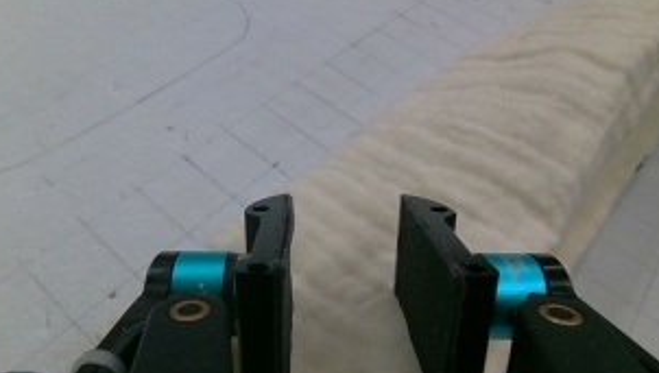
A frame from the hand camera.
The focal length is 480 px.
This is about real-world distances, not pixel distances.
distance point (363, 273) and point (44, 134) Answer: 5in
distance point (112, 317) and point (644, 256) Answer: 7in
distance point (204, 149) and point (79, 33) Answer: 3in
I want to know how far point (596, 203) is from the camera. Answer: 7in
